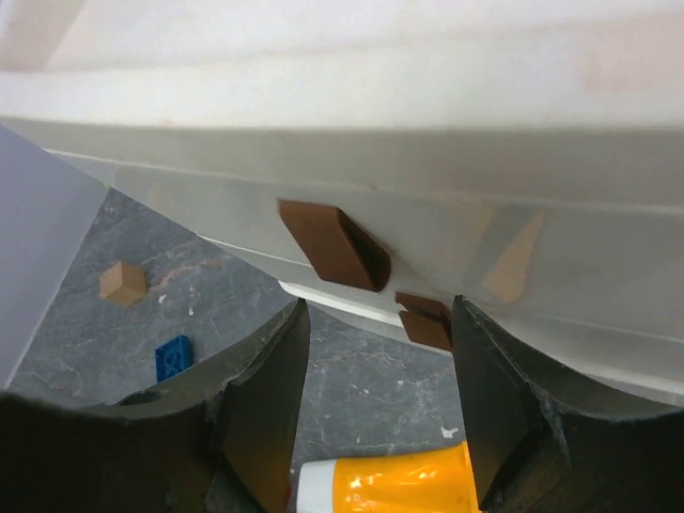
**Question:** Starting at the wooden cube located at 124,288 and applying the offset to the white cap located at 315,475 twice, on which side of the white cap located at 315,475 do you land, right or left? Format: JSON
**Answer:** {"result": "right"}

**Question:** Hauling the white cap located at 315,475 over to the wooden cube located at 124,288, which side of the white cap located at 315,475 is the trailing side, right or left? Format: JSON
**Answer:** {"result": "right"}

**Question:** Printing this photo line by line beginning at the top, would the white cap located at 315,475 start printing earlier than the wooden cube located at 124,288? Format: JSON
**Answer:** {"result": "no"}

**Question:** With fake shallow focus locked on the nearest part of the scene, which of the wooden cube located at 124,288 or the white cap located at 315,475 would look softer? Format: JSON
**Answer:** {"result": "the wooden cube"}

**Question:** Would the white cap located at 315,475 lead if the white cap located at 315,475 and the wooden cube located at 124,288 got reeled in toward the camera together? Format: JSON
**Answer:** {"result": "yes"}

